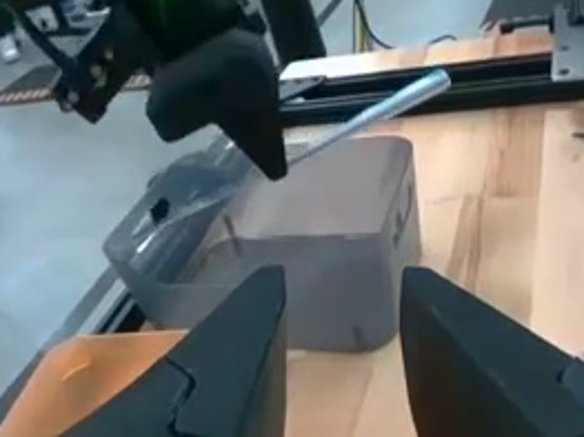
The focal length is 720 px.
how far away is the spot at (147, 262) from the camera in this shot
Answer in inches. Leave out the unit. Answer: 20.3
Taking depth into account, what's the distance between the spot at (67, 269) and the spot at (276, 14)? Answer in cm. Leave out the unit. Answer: 114.5
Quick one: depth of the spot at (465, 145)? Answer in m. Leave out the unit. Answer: 0.643
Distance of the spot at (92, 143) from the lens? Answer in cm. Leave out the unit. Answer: 343.7
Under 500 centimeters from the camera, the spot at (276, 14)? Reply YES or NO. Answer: YES
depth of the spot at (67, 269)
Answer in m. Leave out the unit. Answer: 2.508
